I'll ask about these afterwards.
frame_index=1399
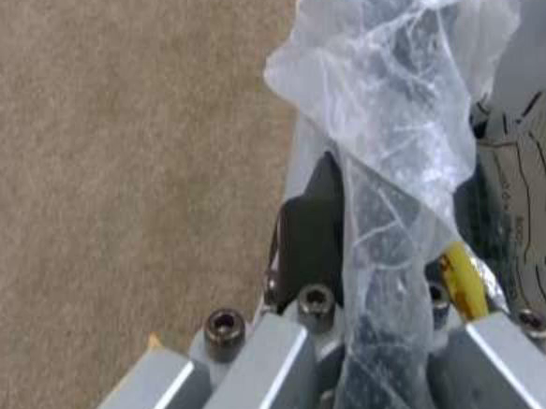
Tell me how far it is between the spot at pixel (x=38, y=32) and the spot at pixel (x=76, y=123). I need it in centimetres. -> 9.5 centimeters
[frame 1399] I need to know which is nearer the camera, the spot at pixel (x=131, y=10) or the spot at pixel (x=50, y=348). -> the spot at pixel (x=50, y=348)
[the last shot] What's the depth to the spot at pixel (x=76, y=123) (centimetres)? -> 45.6 centimeters
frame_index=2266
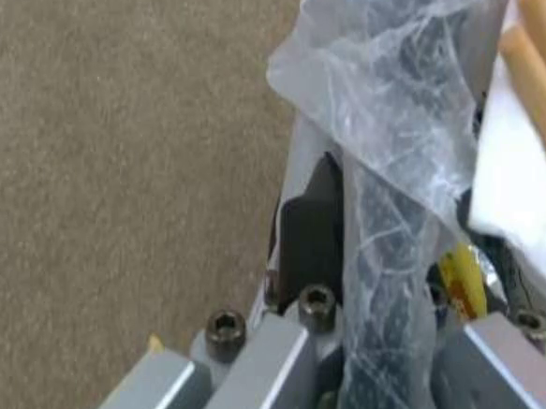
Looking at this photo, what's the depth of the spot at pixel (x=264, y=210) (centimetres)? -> 43.3 centimeters
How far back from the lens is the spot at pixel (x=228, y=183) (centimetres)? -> 43.0 centimeters
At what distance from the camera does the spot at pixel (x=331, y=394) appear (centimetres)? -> 10.2 centimeters
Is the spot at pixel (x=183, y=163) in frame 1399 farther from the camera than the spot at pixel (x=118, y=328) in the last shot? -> yes
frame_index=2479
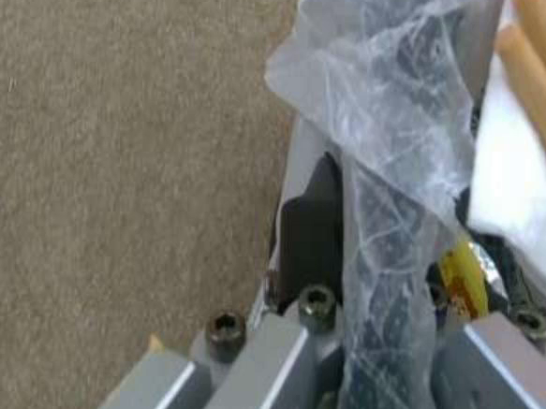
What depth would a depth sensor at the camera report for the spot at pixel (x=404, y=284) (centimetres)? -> 10.1 centimeters
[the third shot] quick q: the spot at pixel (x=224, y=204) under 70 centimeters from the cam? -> yes
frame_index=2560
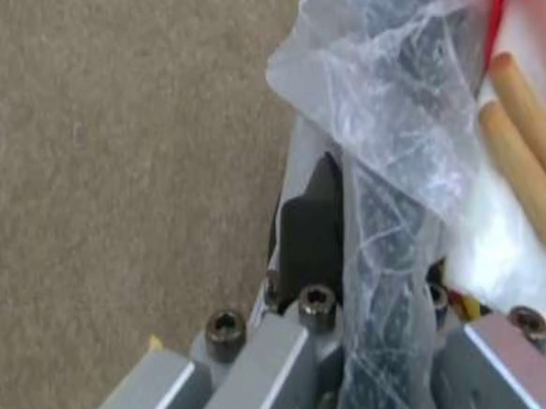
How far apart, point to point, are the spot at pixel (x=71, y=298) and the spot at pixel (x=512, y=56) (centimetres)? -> 33.7 centimeters
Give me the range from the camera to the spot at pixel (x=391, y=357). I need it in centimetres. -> 9.8 centimeters
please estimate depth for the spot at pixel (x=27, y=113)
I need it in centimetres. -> 37.7 centimeters
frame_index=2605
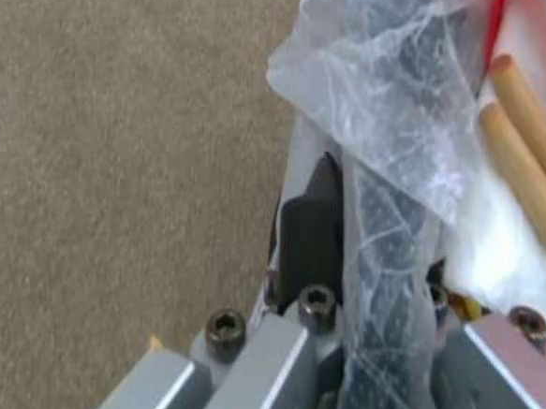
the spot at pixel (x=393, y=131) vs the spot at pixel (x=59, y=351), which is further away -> the spot at pixel (x=59, y=351)
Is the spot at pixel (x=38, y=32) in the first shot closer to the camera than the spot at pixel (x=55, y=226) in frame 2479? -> no
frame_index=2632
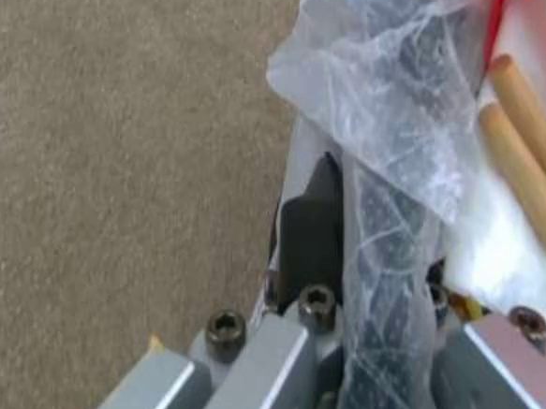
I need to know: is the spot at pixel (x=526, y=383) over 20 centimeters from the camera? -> no
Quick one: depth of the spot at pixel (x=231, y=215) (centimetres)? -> 42.2 centimeters
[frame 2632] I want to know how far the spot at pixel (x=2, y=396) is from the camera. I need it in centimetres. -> 34.6 centimeters
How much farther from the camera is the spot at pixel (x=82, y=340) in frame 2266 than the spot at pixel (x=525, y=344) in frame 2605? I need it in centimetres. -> 28.4 centimeters
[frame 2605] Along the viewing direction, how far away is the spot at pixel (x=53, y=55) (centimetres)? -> 42.2 centimeters
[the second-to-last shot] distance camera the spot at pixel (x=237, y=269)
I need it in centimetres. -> 41.2 centimeters
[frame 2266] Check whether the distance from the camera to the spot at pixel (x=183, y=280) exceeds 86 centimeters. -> no
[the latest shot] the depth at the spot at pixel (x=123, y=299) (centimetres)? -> 38.2 centimeters
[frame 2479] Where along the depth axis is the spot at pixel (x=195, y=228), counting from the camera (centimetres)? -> 36.5 centimeters
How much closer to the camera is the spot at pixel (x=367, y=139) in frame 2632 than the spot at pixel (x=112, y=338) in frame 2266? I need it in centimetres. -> 26.2 centimeters
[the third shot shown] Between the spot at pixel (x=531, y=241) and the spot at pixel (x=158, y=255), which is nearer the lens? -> the spot at pixel (x=531, y=241)
